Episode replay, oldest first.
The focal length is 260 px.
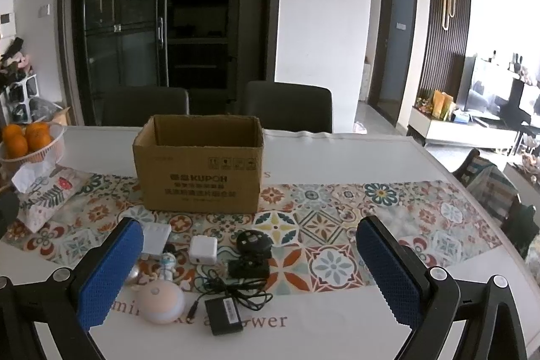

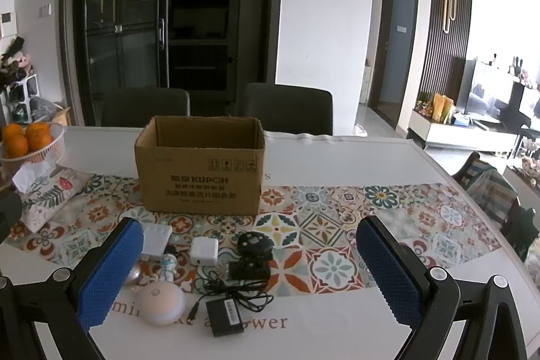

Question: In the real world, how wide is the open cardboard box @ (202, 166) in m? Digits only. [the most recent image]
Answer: 0.23

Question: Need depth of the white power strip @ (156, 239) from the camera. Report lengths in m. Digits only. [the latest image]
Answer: 0.41

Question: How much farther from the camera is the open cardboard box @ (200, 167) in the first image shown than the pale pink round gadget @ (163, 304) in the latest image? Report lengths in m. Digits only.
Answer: 0.15

